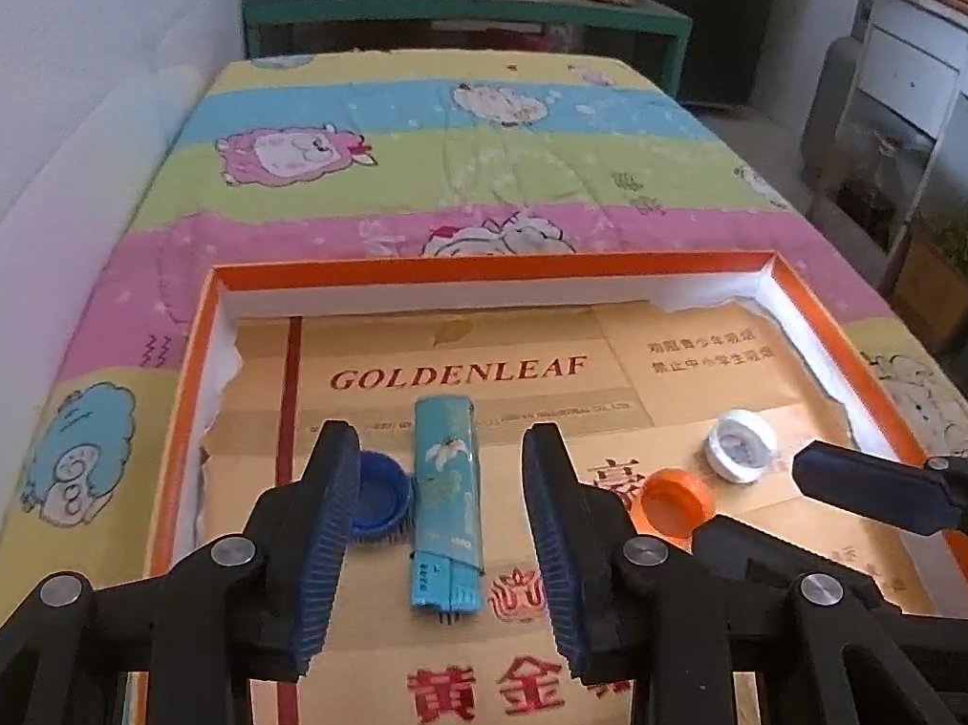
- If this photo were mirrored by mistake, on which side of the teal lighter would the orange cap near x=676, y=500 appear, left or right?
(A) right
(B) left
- (B)
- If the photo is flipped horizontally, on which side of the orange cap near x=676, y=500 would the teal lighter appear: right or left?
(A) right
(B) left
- (A)
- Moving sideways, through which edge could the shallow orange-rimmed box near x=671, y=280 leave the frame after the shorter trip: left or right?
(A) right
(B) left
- (A)
